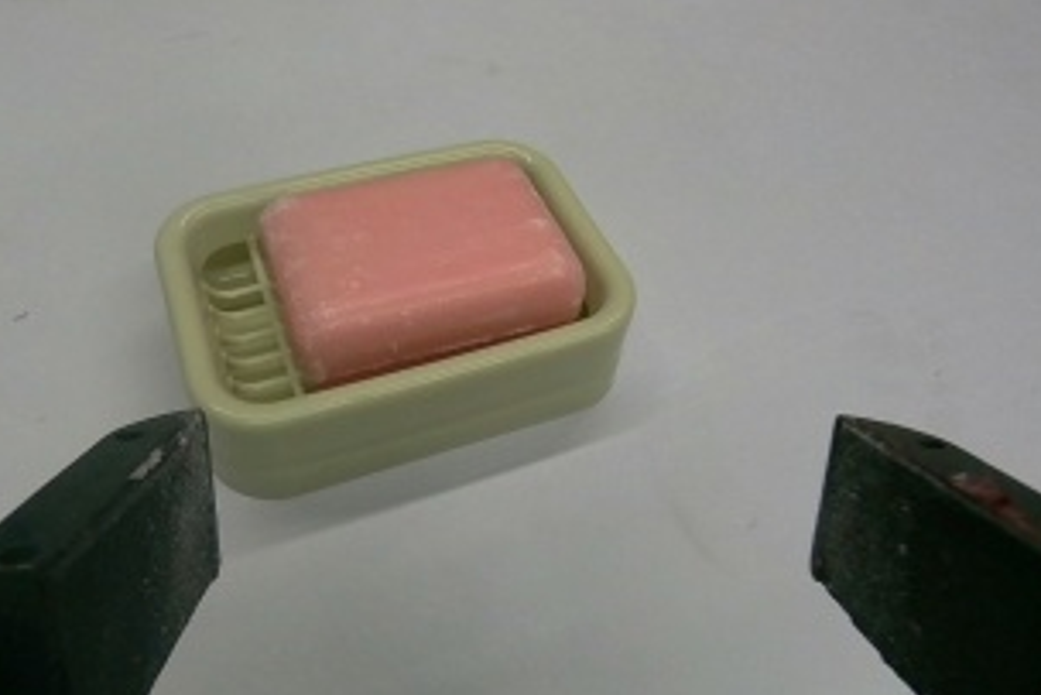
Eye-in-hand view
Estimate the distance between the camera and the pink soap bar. The camera is 0.19 m from the pink soap bar.
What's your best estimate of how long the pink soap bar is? Approximately 0.07 m.
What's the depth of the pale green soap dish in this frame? That's 0.18 m.
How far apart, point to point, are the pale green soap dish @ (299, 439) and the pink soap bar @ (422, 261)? Roughly 0.05 m in a straight line.
